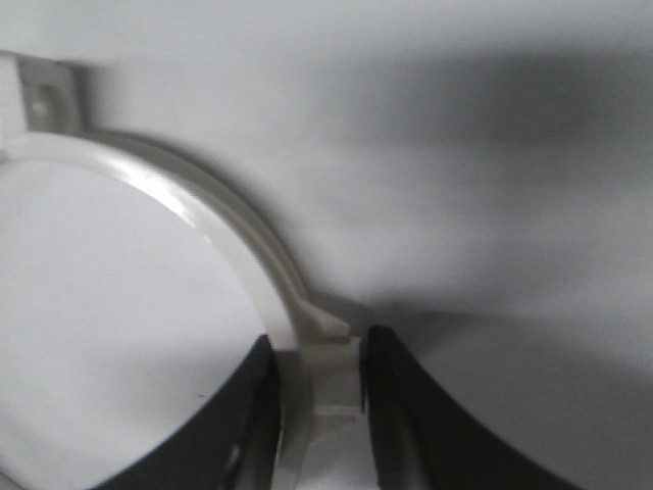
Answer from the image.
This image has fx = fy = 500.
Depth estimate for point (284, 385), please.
about 10.5 cm
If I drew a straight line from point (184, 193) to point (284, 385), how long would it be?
about 4.4 cm
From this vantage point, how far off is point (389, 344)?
about 10.5 cm
